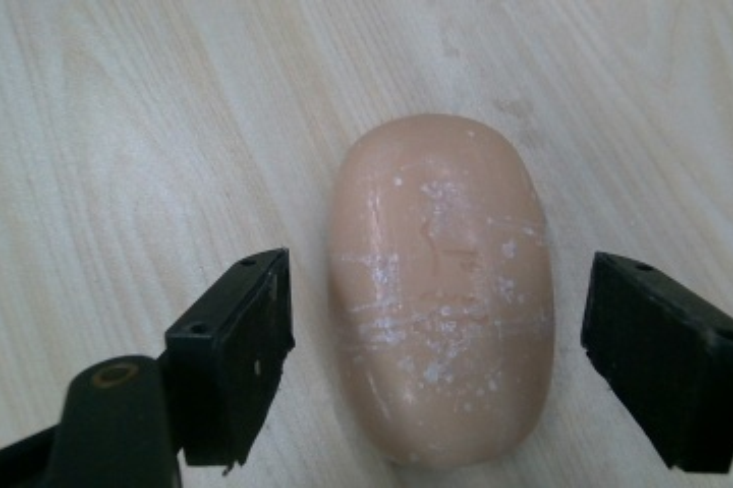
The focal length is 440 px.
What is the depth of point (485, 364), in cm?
10.6
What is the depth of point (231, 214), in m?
0.13
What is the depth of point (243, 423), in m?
0.07
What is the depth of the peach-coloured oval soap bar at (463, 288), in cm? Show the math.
Actual span: about 5.7 cm
Endpoints: (330, 299), (551, 282)
Span in pixels = sqrt((551 - 330)^2 + (299 - 282)^2) = 222 px
Depth = focal length * actual span / span in pixels = 440 * 5.7 / 222 = 11.3 cm
